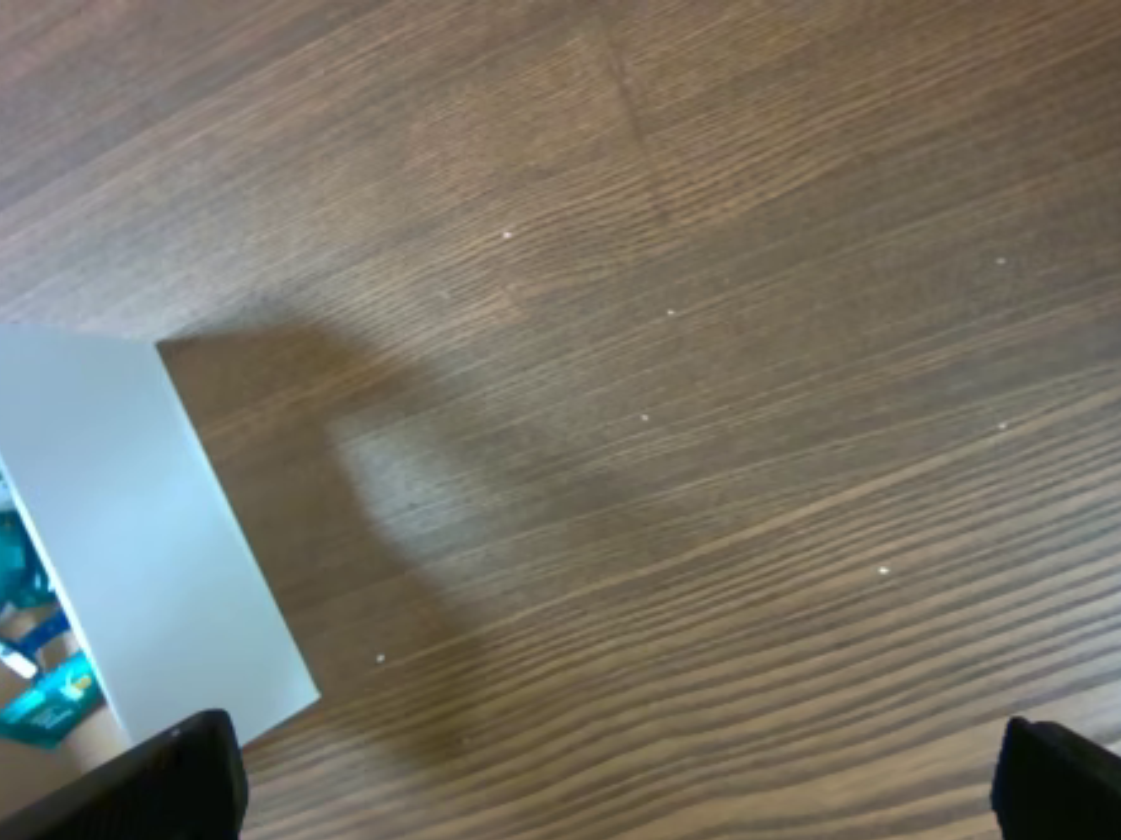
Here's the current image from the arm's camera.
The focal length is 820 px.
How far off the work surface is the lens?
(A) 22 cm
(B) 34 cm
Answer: B
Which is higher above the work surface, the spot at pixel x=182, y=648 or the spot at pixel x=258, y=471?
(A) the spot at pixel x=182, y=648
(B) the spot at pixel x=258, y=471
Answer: A
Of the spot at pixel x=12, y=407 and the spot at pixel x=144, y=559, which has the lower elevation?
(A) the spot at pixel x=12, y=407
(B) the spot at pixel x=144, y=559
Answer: B
